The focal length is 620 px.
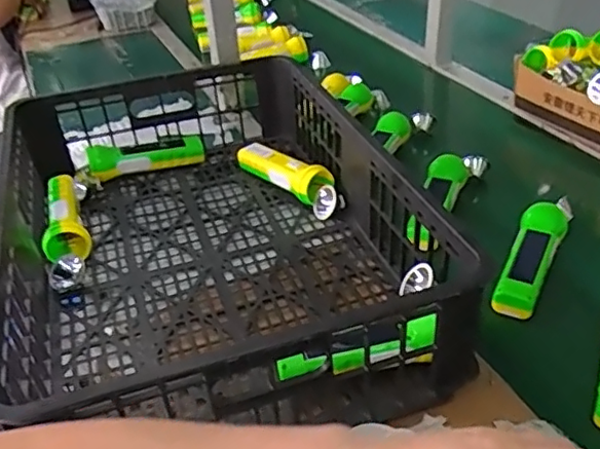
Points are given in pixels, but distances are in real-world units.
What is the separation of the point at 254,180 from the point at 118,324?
11.14 inches

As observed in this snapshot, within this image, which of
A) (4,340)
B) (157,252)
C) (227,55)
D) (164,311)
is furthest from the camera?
(227,55)

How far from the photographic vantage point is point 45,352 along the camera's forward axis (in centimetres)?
56.9

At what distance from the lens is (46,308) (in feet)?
2.017

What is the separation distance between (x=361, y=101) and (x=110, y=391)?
2.158ft

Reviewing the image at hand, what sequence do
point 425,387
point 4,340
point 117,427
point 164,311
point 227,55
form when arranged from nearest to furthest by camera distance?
point 117,427, point 4,340, point 425,387, point 164,311, point 227,55

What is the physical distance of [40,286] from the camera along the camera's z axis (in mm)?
620

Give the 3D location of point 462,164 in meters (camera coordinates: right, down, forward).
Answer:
(0.206, -0.075, 0.777)

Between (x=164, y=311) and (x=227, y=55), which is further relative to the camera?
(x=227, y=55)

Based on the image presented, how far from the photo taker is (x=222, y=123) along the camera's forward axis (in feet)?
2.909

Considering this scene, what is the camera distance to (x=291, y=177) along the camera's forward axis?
0.759 meters

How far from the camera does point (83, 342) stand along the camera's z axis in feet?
1.925

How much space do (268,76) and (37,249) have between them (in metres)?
0.372

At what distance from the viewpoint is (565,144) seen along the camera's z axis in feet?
2.834

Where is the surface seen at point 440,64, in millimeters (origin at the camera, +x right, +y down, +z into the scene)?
(235, -267, 1038)

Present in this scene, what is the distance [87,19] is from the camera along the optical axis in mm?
1105

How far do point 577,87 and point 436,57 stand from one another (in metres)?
0.281

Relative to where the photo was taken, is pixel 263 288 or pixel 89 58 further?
pixel 89 58

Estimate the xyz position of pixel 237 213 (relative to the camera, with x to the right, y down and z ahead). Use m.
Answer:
(-0.076, -0.013, 0.759)

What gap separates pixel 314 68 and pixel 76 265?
23.79 inches

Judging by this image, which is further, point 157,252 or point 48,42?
point 48,42

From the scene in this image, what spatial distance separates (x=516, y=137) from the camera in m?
0.927

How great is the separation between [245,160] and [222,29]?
185 mm
